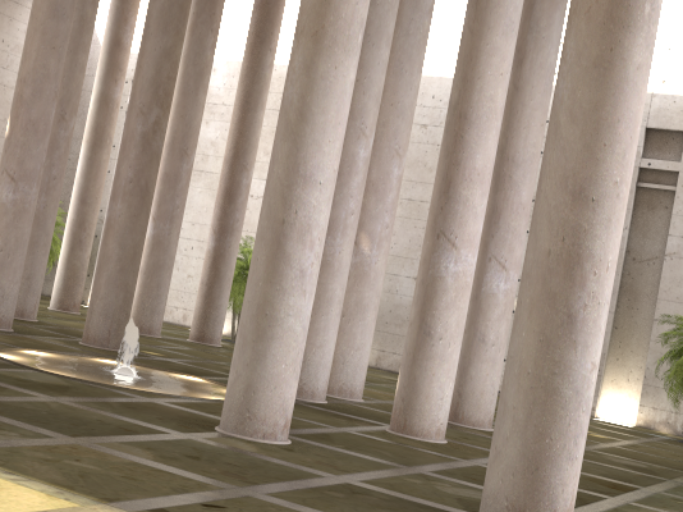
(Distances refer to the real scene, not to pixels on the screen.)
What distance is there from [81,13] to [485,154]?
39.3 ft

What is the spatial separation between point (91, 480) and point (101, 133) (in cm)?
2250

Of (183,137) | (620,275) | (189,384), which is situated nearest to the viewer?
(189,384)

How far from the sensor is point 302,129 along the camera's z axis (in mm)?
12772

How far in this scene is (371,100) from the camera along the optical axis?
1863cm

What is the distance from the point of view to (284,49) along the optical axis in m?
33.7

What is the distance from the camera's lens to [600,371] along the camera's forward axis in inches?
1124

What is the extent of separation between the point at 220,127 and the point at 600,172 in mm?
25419

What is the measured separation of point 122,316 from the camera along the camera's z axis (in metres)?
20.9

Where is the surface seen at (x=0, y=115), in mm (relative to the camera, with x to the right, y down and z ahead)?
(-10778, -4427, 35381)

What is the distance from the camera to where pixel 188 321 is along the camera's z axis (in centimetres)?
3410

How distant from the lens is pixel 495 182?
1952 cm

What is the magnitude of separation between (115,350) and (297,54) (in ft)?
31.6

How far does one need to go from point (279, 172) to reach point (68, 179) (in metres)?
25.4

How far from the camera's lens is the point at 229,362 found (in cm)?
2333

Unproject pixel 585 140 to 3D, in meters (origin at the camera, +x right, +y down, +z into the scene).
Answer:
(2.11, -1.00, 9.91)

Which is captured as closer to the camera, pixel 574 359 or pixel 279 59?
pixel 574 359

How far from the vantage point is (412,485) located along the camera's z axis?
11.6 m

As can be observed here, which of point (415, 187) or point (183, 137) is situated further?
point (415, 187)

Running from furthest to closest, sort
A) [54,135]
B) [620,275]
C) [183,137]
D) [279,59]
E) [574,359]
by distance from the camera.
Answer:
[279,59] → [620,275] → [183,137] → [54,135] → [574,359]

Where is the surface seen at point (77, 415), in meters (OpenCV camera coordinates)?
(-2.80, 1.69, 11.94)

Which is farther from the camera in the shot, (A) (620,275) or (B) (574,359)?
(A) (620,275)

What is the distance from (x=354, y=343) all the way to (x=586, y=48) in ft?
35.3
